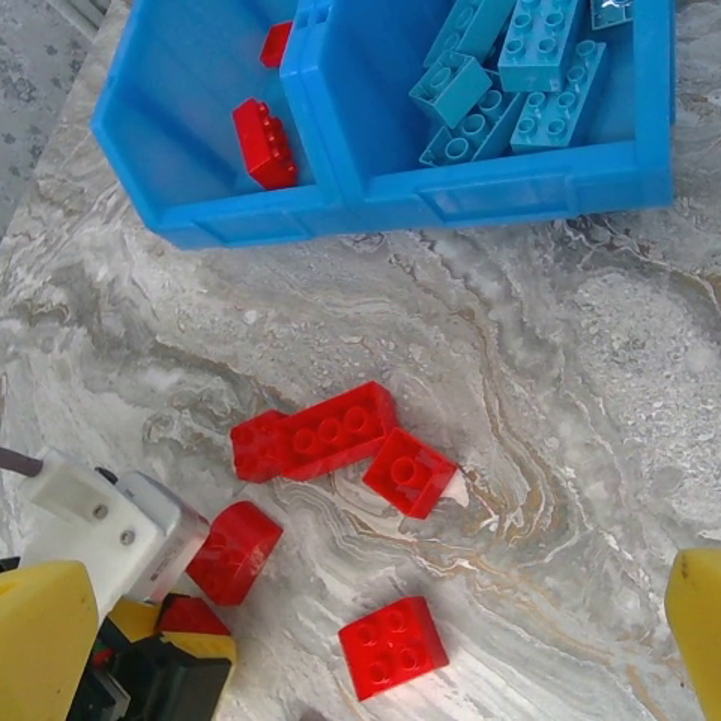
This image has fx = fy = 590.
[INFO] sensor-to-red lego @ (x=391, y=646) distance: 25.9 cm.
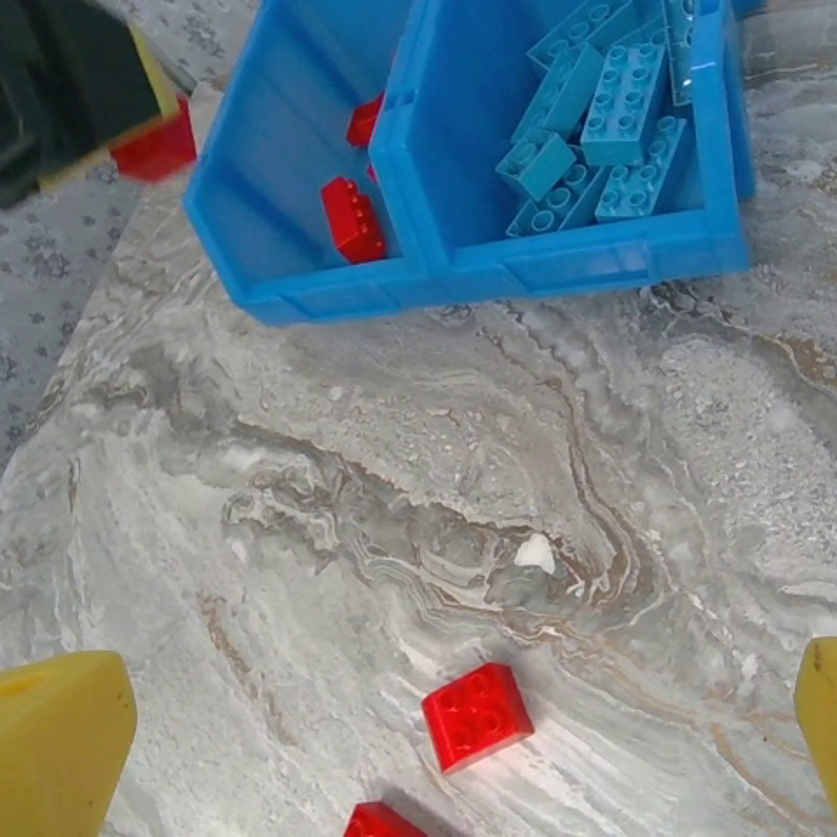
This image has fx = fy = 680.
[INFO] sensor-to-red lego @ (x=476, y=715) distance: 29.5 cm.
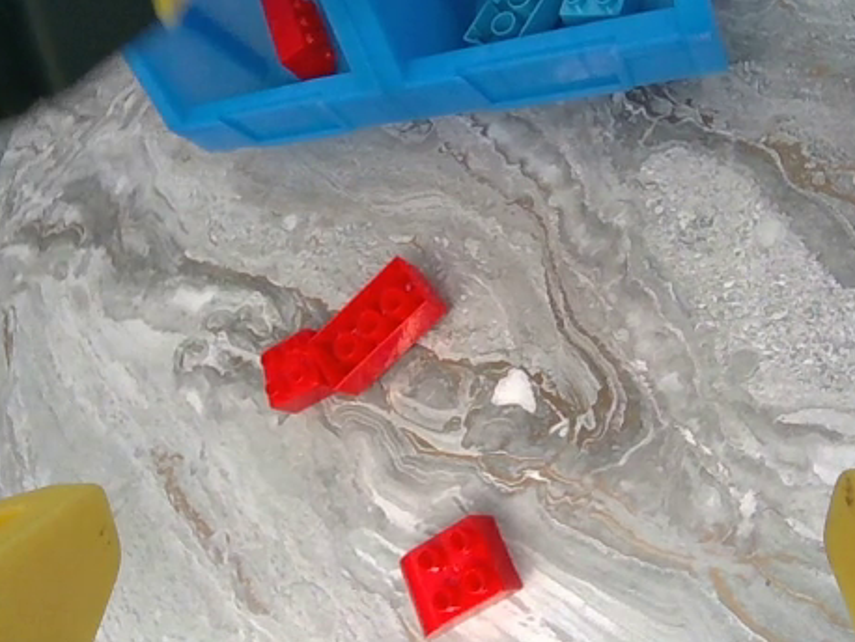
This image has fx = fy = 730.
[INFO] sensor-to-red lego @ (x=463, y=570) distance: 28.9 cm.
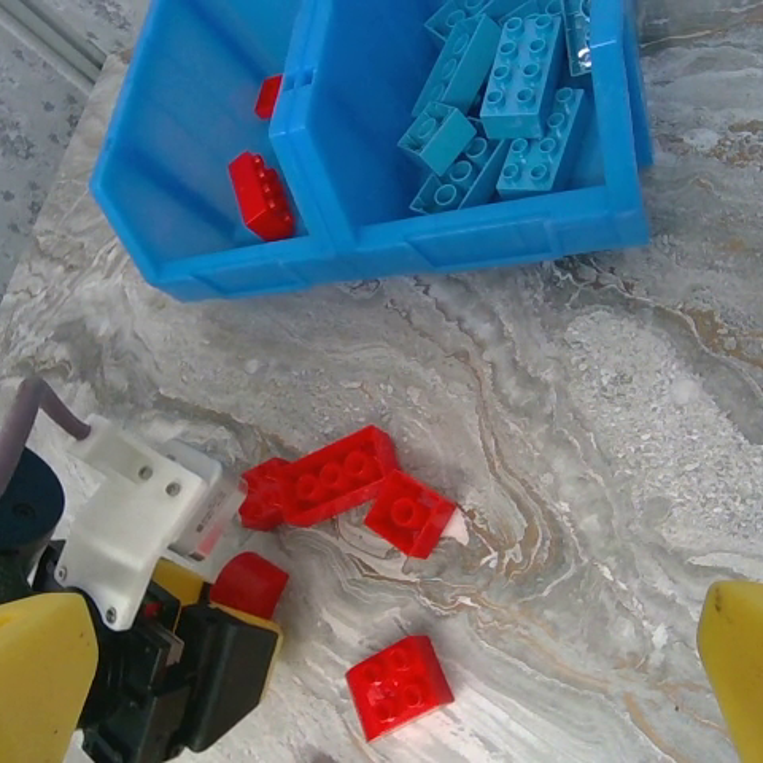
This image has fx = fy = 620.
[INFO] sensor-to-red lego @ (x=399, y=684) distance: 27.8 cm.
